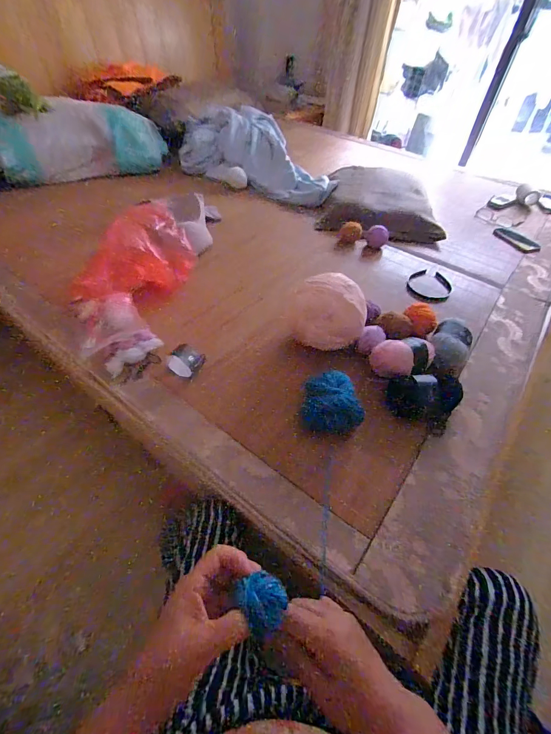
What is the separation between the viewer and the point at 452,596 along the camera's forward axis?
471 millimetres

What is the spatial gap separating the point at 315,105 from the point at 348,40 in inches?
12.49

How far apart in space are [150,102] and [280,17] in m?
0.973

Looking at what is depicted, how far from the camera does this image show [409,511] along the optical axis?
0.540 meters

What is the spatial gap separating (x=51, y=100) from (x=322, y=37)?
4.973 ft

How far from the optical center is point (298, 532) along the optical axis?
520 millimetres

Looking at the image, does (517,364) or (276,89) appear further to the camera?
(276,89)

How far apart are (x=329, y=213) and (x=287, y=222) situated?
5.57 inches

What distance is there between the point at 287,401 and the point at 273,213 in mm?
790

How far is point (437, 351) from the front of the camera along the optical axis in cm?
67.4

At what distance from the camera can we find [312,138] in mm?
2019

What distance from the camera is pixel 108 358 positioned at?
65.7 cm

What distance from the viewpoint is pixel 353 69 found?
6.376 ft

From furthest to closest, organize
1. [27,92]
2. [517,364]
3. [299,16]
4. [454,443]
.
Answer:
[299,16] > [27,92] > [517,364] > [454,443]

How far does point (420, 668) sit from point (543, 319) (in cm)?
79.5

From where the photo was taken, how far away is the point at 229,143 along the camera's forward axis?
131.6 cm

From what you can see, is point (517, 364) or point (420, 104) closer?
point (517, 364)

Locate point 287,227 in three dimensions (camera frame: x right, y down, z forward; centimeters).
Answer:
(3.9, -45.6, 112.7)

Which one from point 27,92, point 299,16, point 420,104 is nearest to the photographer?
point 27,92

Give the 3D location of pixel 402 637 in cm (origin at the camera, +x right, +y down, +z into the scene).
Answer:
(16.5, 35.3, 45.0)

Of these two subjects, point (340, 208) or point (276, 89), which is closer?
point (340, 208)

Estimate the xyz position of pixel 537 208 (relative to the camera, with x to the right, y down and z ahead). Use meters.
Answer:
(0.983, -0.592, 1.295)

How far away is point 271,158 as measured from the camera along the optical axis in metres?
1.281
